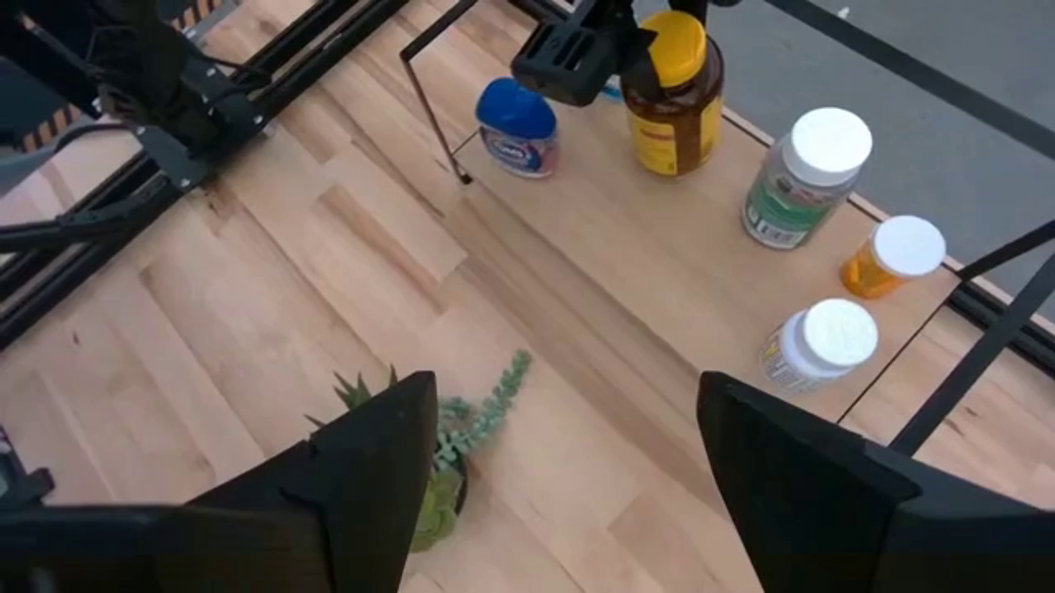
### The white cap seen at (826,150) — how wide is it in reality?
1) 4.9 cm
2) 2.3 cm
1)

